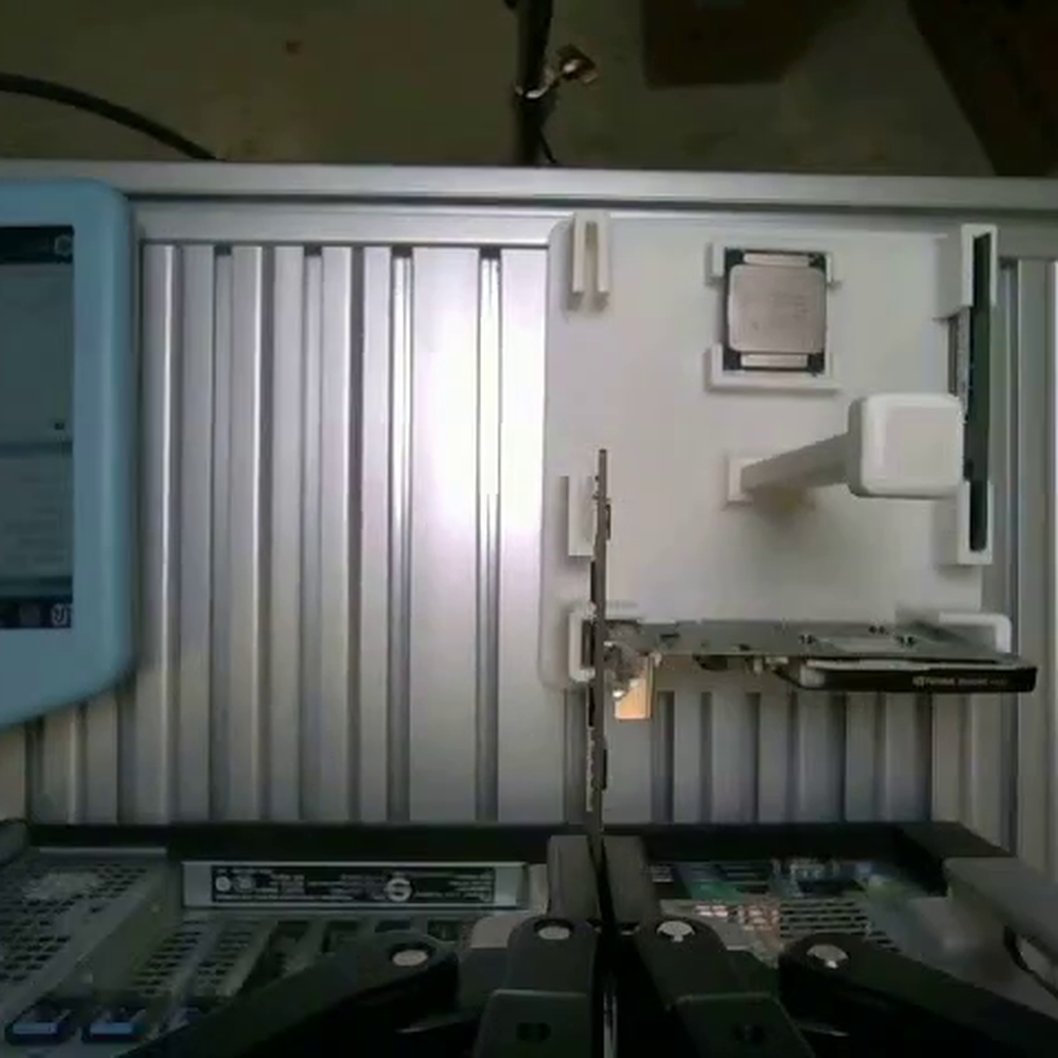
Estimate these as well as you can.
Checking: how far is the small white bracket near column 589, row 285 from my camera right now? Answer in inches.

About 15.0 inches.

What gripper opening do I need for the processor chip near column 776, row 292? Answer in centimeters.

About 4.3 centimeters.

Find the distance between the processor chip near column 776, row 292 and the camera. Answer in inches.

About 14.6 inches.

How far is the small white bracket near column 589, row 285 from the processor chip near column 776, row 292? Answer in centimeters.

About 8.1 centimeters.

